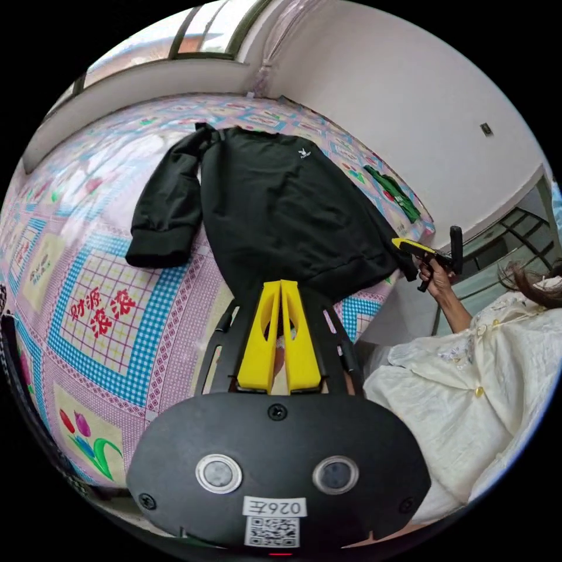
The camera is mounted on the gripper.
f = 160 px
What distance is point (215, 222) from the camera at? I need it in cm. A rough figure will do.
Somewhere near 28 centimeters.
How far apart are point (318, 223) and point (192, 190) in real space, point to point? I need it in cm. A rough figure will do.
About 30 centimeters, straight-line.
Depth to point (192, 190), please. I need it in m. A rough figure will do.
Approximately 0.28 meters.
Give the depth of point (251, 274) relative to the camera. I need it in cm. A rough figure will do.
28 centimeters or so.
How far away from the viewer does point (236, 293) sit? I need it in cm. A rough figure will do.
26 centimeters, roughly.
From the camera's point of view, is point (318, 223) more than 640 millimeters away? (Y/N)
N
